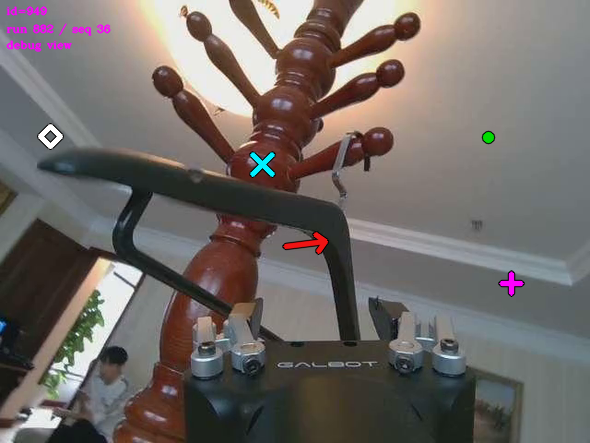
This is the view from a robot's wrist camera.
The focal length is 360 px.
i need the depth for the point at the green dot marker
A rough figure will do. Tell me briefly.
About 1.8 meters from the camera.

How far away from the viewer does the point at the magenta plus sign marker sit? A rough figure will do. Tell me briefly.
About 2.8 meters from the camera.

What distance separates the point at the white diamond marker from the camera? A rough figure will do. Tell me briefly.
Somewhere near 3.1 meters.

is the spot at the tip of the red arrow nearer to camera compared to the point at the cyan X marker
Yep

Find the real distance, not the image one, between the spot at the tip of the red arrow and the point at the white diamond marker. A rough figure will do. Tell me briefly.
Straight line: 3.6 meters.

